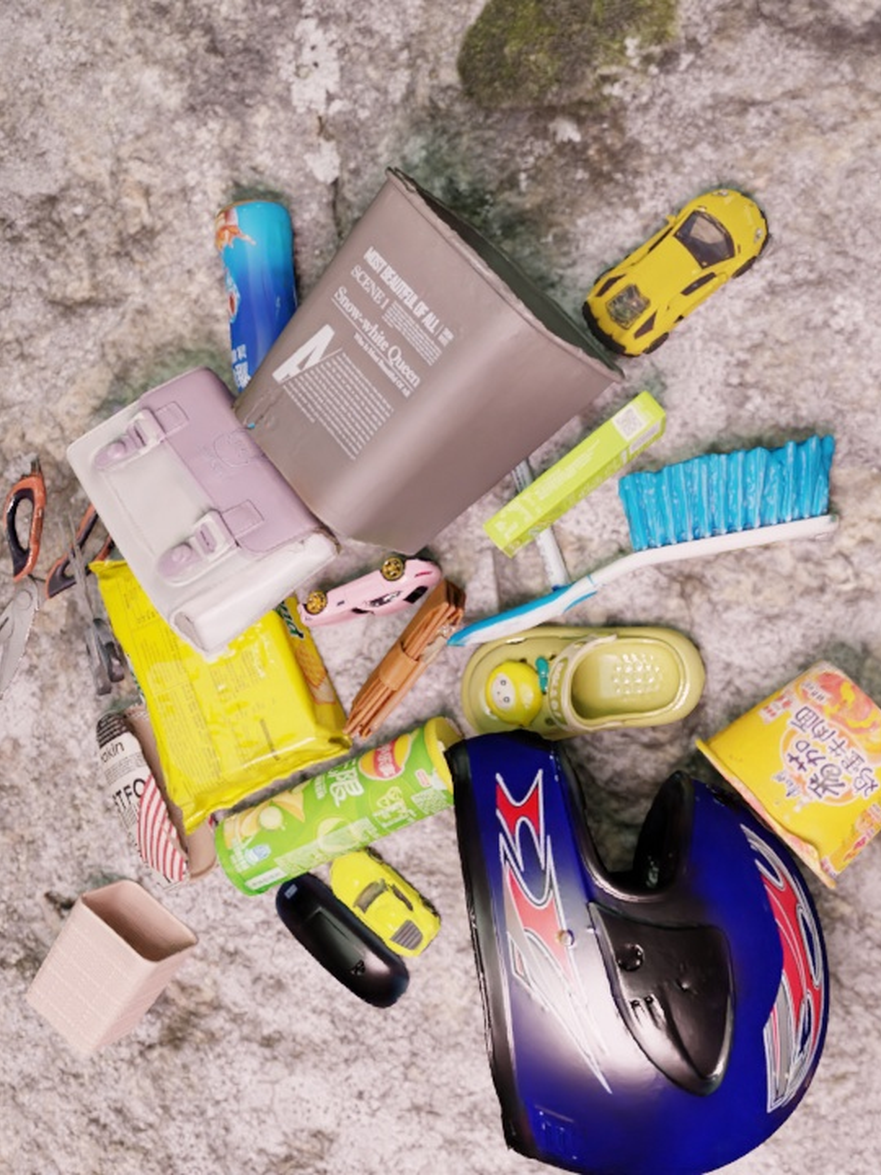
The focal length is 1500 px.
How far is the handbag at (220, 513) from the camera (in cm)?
118.9
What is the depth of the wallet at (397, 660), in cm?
117.8
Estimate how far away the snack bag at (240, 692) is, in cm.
123.9
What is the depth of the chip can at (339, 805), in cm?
120.8
